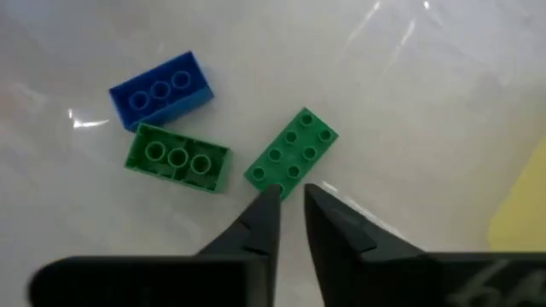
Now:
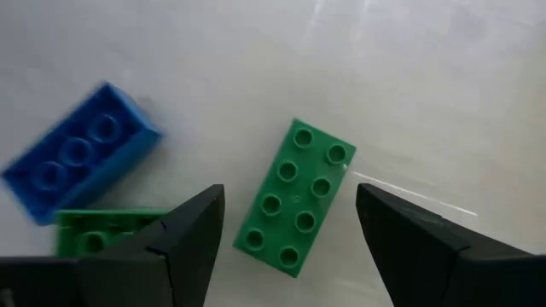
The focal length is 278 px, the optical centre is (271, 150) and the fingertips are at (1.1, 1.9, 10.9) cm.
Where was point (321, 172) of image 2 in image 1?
[312, 144]
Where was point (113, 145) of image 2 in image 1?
[183, 92]
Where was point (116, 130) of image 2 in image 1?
[188, 83]
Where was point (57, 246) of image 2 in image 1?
[132, 145]
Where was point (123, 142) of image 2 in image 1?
[192, 92]
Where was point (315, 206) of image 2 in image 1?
[302, 164]
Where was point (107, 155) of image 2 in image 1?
[178, 98]
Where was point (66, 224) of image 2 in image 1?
[143, 132]
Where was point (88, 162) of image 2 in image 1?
[165, 98]
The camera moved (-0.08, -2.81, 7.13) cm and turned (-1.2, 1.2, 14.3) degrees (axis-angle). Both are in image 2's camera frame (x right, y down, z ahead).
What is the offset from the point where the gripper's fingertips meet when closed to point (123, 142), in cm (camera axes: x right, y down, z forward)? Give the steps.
Same point in image 1: (192, 92)
Lens distortion: small
Corrected for the turn = (192, 92) rotated by (1.2, -1.2, -14.3) degrees = (173, 108)
Shift in x = 173 - 123 = 50 px
Pixels from centre = 173 - 271 = -98 px
Depth = (focal length · move right - pixels from centre · move ahead) / shift = (278 · (-0.08) - (-98) · 7.13) / 50 = (-22.24 - (-698.74)) / 50 = 676.5 / 50 = 13.5 cm
Right of the camera = (x - centre x) · depth / focal length = (123 - 271) · 13.5 / 278 = -7.2 cm
Down from the camera = (y - centre y) · depth / focal length = (142 - 150) · 13.5 / 278 = -0.4 cm
Offset = (right, down, depth) - fingertips = (-7.2, -0.4, 13.5) - (1.1, 1.9, 10.9) = (-8.3, -2.3, 2.6) cm
Is that point where the fingertips would close? no
